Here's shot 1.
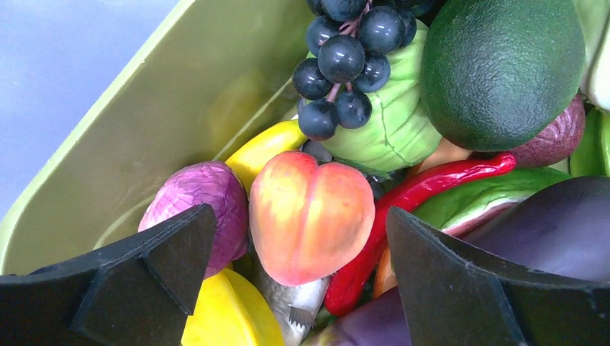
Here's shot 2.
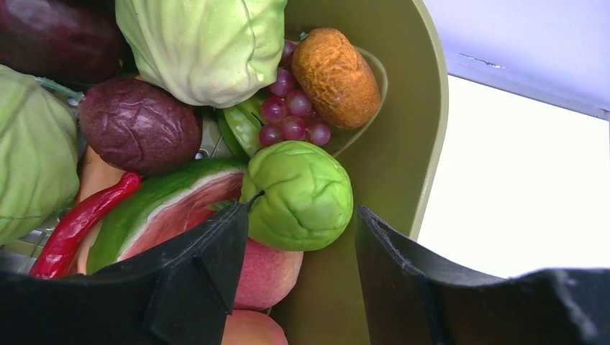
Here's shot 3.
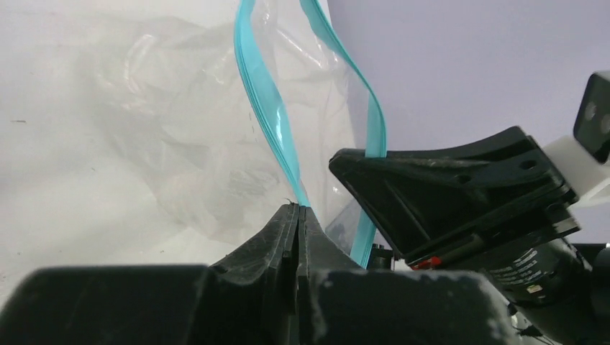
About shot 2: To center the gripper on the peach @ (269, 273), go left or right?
Left.
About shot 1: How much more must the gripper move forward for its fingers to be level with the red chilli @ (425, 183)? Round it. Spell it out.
Three centimetres.
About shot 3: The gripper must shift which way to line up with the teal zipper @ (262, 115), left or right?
Left.
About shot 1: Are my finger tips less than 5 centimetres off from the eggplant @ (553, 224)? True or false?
False.
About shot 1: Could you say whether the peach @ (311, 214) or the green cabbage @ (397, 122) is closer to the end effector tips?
The peach.
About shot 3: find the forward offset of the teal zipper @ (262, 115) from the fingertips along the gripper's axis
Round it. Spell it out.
Seven centimetres.
